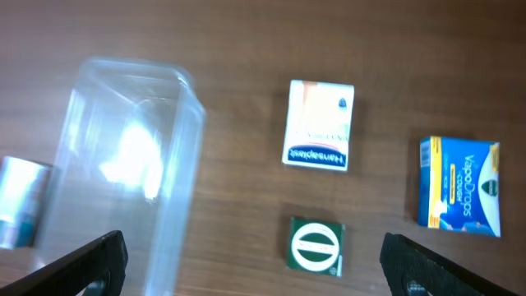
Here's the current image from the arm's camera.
left or right of the jaws: the green box near (316, 235)

Right

you're the gripper. is the blue lozenge box near (459, 161) less than 27 centimetres from your fingertips? (Y/N)

N

If the end effector travels 9 centimetres straight along where it's pointed, does it stop short of the green box near (316, 235)? (Y/N)

Y

